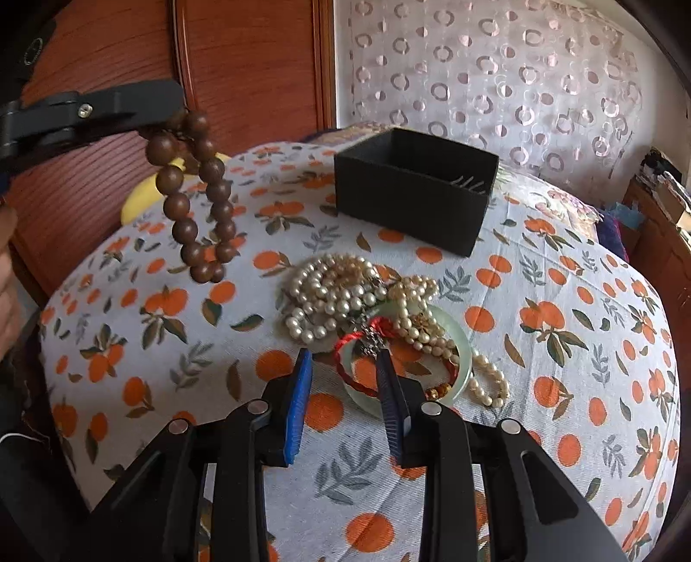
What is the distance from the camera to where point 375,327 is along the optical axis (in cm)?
14.8

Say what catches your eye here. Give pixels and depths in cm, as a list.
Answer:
- bedspread (561,368): 12.8 cm

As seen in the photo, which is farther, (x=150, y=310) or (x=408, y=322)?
(x=150, y=310)

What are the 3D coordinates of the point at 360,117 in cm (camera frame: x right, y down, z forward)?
(14.1, -149.7, 194.4)

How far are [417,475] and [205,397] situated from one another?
0.391ft

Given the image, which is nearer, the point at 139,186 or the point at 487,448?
the point at 487,448

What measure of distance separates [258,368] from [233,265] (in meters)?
0.095

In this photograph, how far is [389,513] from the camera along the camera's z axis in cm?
8.8

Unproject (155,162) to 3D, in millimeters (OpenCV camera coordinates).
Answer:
(-79, -54, 81)

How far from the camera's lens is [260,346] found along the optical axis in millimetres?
150

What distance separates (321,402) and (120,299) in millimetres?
203

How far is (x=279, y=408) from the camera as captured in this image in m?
0.076

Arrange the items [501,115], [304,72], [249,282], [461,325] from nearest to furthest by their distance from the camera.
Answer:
[461,325] < [249,282] < [304,72] < [501,115]

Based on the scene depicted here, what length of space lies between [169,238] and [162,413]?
0.607 feet

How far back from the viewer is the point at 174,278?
7.53 inches

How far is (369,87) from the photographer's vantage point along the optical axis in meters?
1.700

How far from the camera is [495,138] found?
1487 millimetres

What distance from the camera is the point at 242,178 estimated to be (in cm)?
31.2
